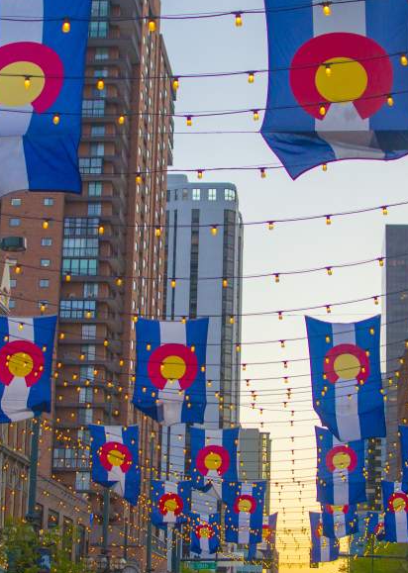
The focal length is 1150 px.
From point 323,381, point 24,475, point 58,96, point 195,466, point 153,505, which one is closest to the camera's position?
point 58,96

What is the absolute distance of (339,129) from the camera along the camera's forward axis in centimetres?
1878

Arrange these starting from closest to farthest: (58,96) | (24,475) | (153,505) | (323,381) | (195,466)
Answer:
(58,96) → (323,381) → (195,466) → (153,505) → (24,475)

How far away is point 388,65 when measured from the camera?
18.9 metres

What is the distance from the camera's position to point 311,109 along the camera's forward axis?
18.9 m

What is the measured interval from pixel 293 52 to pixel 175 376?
1629cm

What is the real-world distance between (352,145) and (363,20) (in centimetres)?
209

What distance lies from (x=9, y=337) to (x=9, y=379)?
1.30 metres

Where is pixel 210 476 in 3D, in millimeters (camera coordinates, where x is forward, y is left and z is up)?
(49462, -274, -8183)

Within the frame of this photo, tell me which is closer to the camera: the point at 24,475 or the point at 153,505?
the point at 153,505

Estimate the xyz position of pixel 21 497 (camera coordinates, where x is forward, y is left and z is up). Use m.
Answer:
(65.87, 10.42, -12.03)

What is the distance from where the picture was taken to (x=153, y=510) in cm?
5536

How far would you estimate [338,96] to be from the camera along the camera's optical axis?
18.9m

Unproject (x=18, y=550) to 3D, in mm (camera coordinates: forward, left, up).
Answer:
(43194, 6952, -9901)

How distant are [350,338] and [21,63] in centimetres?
1600

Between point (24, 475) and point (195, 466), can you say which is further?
point (24, 475)

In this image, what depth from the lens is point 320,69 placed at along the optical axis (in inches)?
748

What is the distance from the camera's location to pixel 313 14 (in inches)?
747

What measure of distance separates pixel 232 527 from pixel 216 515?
9.60m

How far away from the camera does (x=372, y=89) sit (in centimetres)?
1886

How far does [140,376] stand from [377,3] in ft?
57.7

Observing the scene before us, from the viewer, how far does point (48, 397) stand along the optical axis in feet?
118

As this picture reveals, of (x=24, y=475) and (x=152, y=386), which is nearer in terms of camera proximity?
(x=152, y=386)
